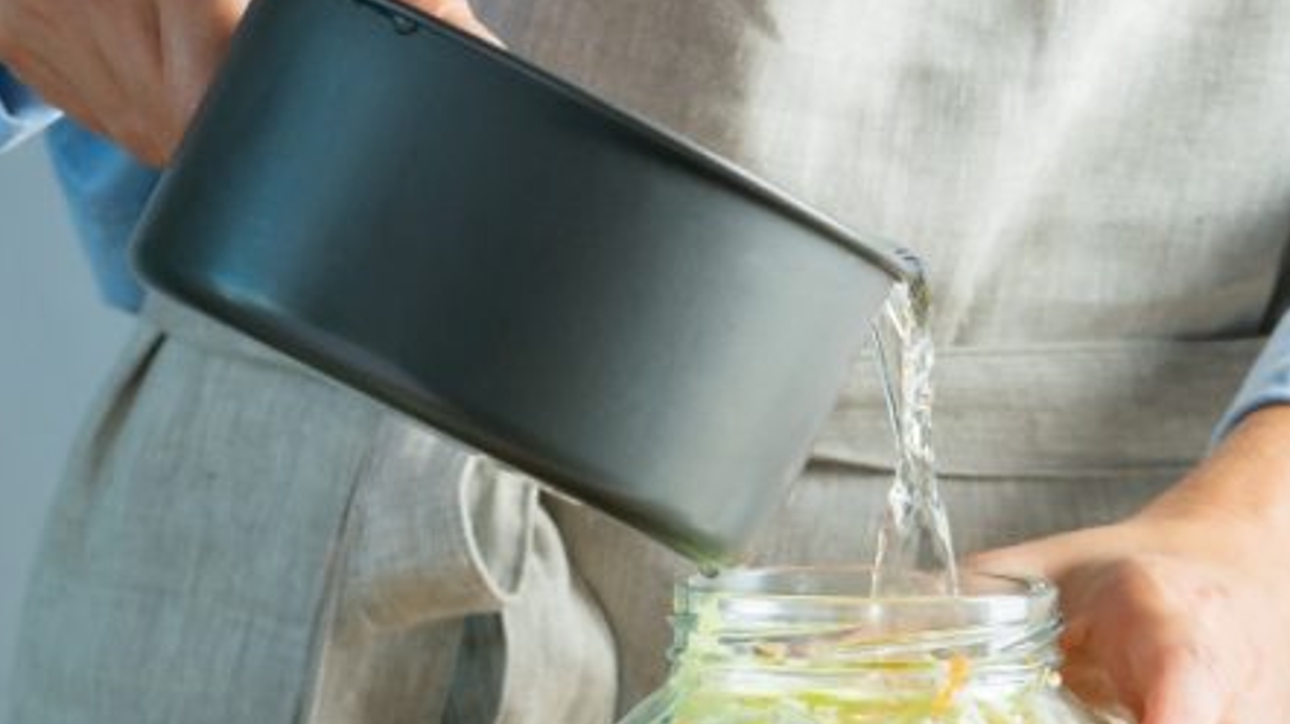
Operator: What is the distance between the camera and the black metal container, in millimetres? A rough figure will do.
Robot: approximately 1125 mm
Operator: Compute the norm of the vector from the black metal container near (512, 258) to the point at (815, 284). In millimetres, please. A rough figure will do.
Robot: approximately 66 mm
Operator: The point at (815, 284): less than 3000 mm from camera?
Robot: yes
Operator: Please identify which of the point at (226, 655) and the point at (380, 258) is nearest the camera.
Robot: the point at (380, 258)
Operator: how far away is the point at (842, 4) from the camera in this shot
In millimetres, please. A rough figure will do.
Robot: approximately 1551 mm
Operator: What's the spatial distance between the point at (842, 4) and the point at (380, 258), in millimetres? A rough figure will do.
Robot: approximately 449 mm
